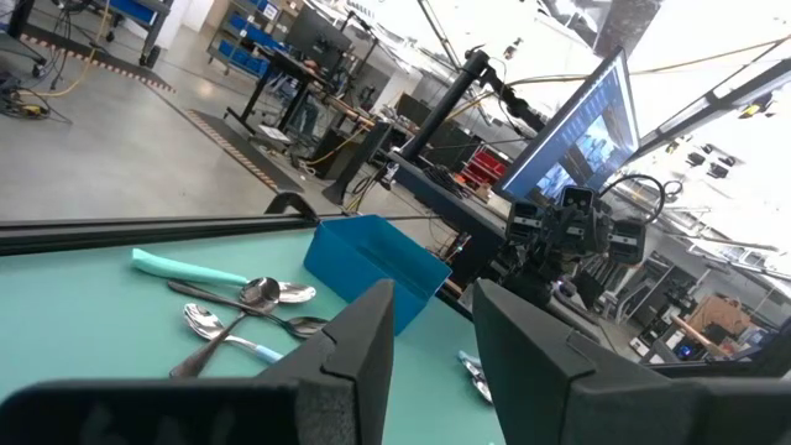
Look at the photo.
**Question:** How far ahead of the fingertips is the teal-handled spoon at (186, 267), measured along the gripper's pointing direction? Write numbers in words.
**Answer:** Ten inches.

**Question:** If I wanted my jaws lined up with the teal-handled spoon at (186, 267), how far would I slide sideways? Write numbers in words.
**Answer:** Left eight inches.

